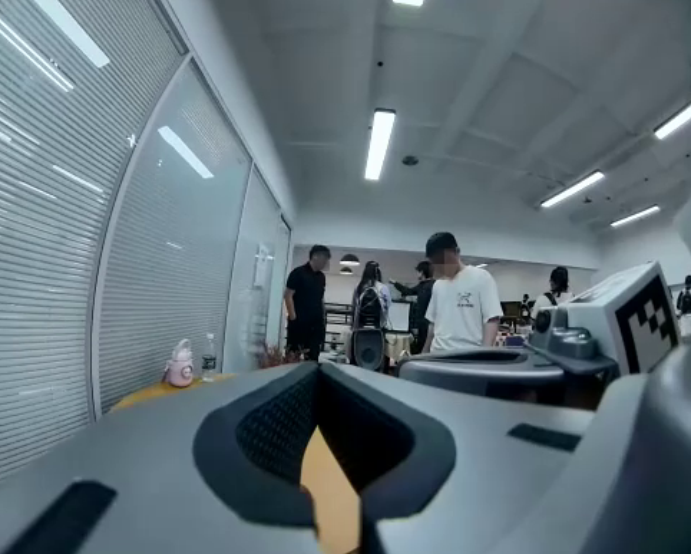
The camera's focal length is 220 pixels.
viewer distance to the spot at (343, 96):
2.2 m.
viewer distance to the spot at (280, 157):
2.5 m.
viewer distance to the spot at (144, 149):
0.6 m.
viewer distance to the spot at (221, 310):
1.4 m.
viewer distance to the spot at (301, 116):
2.5 m.
